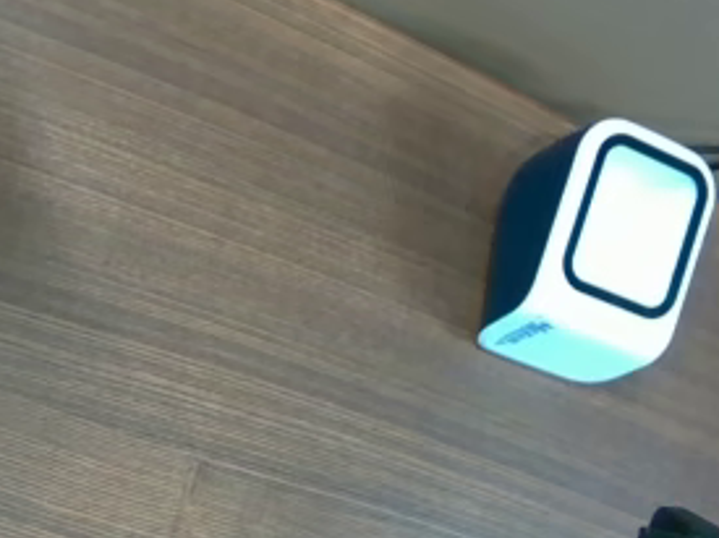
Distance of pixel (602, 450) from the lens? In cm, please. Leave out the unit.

51.2

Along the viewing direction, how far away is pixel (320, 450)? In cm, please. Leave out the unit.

42.7

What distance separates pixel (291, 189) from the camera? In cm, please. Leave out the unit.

45.9

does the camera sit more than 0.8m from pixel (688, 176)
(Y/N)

N

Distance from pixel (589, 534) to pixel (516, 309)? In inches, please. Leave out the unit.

5.4

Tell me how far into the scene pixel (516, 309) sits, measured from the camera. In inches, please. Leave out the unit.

17.9

